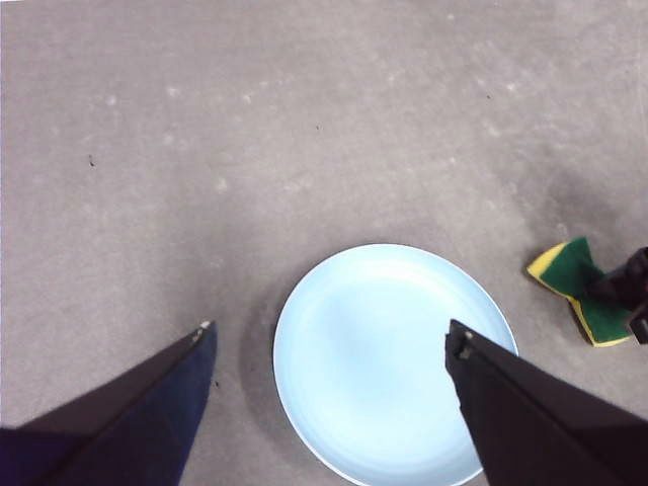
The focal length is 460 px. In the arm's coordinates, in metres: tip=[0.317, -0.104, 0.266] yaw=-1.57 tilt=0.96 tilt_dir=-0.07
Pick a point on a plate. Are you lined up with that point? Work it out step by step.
Plate: at (368, 395)
Where the gripper would land if lowered straight down: (299, 473)
Error right in the image ≈ 0.053 m
Error up in the image ≈ 0.056 m
Image right, in the arm's axes = (cos(yaw), sin(yaw)) = (cos(-1.57), sin(-1.57)) = (0.001, -1.000)
Image up, in the arm's axes = (-sin(yaw), cos(yaw)) = (1.000, 0.001)
Move = error right · image right + error up · image up = 0.053 · (0.001, -1.000) + 0.056 · (1.000, 0.001) = (0.056, -0.053) m
New position = tip + move = (0.317, -0.104) + (0.056, -0.053) = (0.373, -0.157) m
Length of the move = √(0.056² + (-0.053)²) = 0.077 m
Lined up (within 0.02 m)? 0.077 ≥ 0.02, so no
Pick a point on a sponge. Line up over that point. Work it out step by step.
Sponge: at (565, 268)
Where the gripper would land if lowered straight down: (299, 473)
Error right in the image ≈ 0.245 m
Error up in the image ≈ 0.174 m
Image right, in the arm's axes = (cos(yaw), sin(yaw)) = (cos(-1.57), sin(-1.57)) = (0.001, -1.000)
Image up, in the arm's axes = (-sin(yaw), cos(yaw)) = (1.000, 0.001)
Move = error right · image right + error up · image up = 0.245 · (0.001, -1.000) + 0.174 · (1.000, 0.001) = (0.174, -0.245) m
New position = tip + move = (0.317, -0.104) + (0.174, -0.245) = (0.491, -0.349) m
Length of the move = √(0.174² + (-0.245)²) = 0.301 m
Lined up already (within 0.02 m)? 0.301 ≥ 0.02, so no
